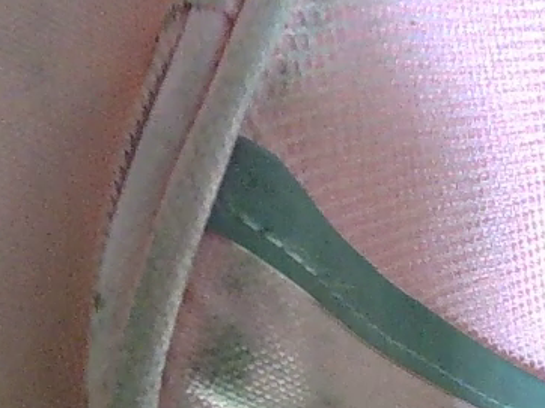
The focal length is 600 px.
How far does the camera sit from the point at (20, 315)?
73 millimetres
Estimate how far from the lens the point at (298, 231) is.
78 millimetres
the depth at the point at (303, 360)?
83 millimetres
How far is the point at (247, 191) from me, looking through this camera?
74 millimetres
